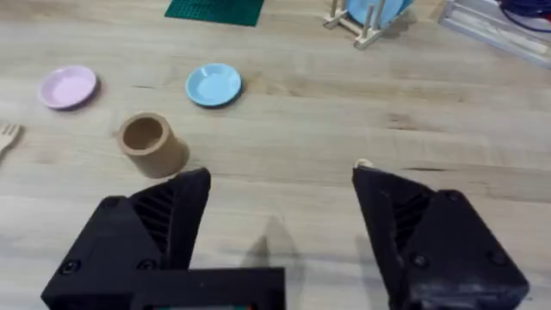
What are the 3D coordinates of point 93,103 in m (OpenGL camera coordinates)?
(-0.264, 0.067, -0.447)

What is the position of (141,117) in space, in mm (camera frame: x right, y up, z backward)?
(-159, 38, -365)

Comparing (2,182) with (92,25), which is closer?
(2,182)

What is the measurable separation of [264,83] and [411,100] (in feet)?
0.698

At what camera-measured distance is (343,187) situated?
1.252 feet

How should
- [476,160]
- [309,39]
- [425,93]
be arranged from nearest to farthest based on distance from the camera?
[476,160] < [425,93] < [309,39]

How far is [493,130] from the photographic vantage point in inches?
16.61

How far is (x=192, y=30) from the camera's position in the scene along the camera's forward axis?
52.4 centimetres

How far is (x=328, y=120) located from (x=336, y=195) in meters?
0.109

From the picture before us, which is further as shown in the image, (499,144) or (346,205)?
(499,144)

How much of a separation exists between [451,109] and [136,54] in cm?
47.8

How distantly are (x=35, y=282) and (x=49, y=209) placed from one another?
8.1 centimetres

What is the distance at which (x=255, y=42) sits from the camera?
0.509 m

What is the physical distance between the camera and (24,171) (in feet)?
1.290

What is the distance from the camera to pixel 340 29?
1.720 ft

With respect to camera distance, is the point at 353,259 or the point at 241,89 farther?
the point at 241,89

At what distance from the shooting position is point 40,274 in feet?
1.095

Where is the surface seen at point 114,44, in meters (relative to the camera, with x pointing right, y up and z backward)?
(-0.265, 0.172, -0.507)

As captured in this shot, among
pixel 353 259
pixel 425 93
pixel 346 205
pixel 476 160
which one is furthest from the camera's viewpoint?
pixel 425 93

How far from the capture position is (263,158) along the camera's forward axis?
15.79 inches

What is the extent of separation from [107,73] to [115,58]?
31mm

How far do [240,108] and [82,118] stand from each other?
0.219m

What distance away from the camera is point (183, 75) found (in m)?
0.473
